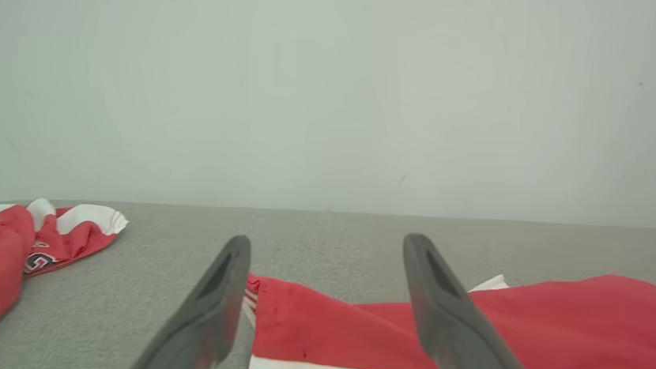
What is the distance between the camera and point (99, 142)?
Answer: 22.2 inches or so.
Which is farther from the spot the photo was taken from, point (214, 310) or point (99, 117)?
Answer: That would be point (99, 117).
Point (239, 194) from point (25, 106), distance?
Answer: That's roughly 12.5 inches.
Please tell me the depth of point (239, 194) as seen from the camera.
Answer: It's roughly 24.4 inches from the lens.
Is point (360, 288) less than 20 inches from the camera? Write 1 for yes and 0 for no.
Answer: 1
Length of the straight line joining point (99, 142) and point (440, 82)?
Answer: Roughly 20.3 inches in a straight line.
